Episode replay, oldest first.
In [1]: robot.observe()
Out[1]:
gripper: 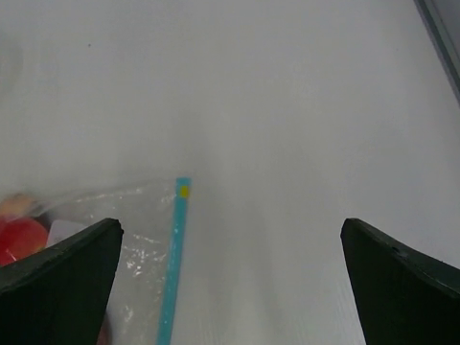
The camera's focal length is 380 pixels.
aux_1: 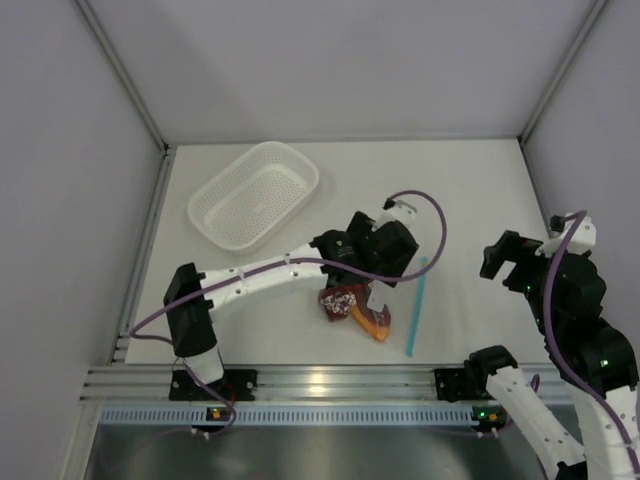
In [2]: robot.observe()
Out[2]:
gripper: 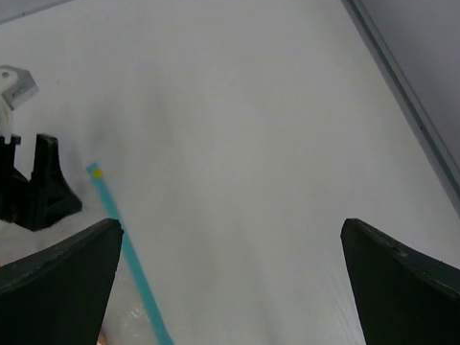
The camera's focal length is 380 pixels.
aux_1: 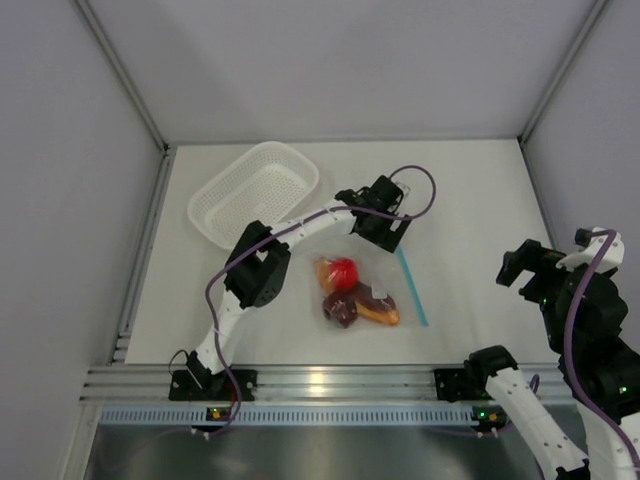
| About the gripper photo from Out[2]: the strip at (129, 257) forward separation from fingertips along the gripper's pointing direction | 141 mm |
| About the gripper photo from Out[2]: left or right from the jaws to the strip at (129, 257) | Left |
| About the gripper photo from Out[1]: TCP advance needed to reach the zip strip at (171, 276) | 108 mm |
